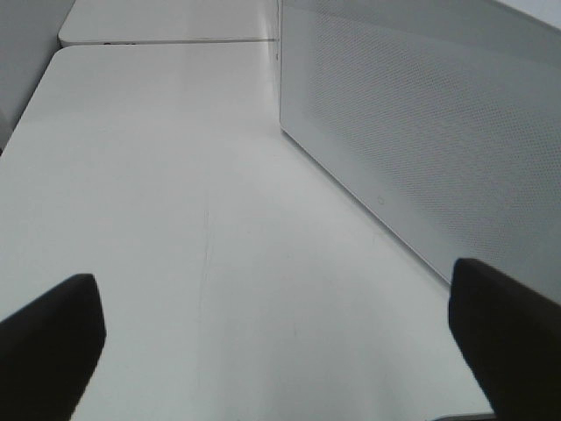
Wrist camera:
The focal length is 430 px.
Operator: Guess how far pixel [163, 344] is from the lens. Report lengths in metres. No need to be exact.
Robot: Around 0.36 metres.
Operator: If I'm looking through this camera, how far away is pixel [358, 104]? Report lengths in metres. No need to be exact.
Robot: Approximately 0.39 metres.
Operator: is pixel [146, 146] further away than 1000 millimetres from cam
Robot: no
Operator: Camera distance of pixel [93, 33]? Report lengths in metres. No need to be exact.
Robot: Close to 0.70 metres.
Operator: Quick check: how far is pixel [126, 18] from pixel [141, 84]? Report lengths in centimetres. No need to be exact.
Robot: Around 20 centimetres, point to point.
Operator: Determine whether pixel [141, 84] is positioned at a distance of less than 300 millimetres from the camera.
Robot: no
